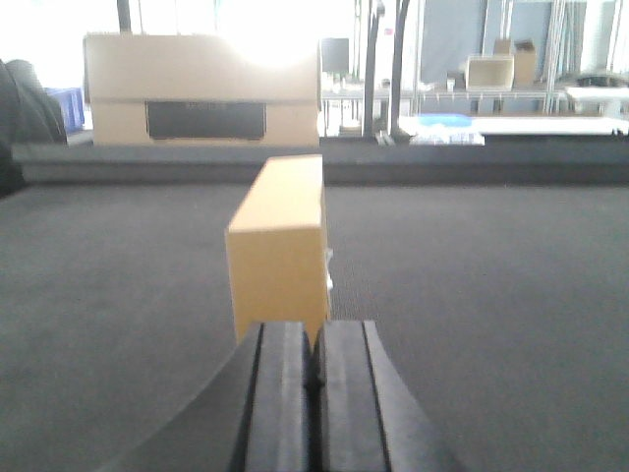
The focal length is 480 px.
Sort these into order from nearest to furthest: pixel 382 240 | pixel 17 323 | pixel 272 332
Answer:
pixel 272 332, pixel 17 323, pixel 382 240

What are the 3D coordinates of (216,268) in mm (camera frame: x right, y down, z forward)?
(-111, 66, 599)

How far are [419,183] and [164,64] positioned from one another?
0.568 m

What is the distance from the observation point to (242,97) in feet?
3.270

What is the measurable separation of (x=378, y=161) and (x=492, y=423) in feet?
2.321

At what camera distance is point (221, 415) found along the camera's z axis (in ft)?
0.261

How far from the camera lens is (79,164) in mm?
1023

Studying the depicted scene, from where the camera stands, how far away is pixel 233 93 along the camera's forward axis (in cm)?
99.5

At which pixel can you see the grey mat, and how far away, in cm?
(118,294), 54.0 cm

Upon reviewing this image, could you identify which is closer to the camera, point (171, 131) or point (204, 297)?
point (204, 297)

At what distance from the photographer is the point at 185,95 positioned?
998 mm

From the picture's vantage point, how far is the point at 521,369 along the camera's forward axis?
0.401 meters

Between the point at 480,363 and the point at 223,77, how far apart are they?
2.523ft

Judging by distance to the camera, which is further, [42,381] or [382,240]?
[382,240]

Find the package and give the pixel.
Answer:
[277,261]

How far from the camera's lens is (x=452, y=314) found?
48.8 centimetres

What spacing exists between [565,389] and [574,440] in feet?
0.182

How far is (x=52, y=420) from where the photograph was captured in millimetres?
349

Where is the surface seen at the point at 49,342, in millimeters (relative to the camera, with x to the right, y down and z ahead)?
(-234, 116, 448)
